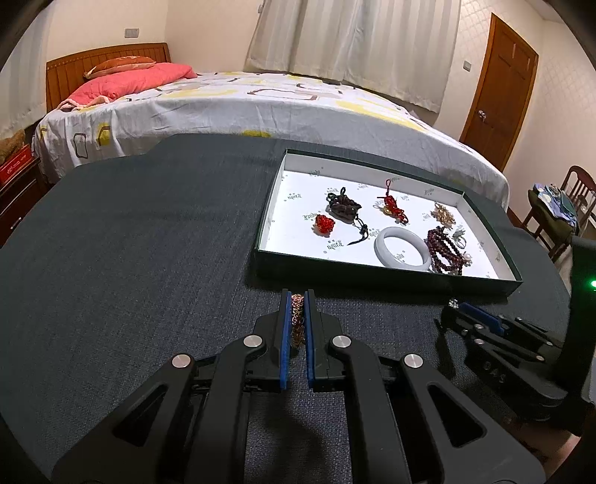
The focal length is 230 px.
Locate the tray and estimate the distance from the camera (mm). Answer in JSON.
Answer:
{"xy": [373, 277], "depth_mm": 176}

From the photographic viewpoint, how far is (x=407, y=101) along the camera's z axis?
1489mm

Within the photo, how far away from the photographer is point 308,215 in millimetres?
261

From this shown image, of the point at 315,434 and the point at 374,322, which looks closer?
the point at 315,434

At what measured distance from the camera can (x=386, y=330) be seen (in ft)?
0.55

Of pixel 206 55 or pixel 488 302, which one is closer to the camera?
pixel 488 302

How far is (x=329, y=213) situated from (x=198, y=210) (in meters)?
0.15

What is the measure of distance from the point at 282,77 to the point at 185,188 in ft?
4.64

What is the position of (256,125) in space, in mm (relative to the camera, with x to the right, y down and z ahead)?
(-104, -284, 509)

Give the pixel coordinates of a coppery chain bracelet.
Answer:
[298,320]

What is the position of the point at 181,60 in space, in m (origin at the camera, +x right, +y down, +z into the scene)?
(-1.048, -1.623, 1.384)

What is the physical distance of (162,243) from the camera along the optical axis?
0.652 ft

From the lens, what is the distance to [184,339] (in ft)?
0.46

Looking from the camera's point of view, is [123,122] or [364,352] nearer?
[364,352]

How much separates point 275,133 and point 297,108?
0.08 meters

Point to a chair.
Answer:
[550,218]

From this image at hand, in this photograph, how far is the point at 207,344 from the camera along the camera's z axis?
140 millimetres

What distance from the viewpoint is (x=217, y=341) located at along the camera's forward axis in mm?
144

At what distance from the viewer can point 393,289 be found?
0.19m

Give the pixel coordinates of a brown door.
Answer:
(499, 86)

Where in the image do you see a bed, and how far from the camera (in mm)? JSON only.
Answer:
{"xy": [242, 108], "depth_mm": 495}

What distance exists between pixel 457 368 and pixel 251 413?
17.2 cm
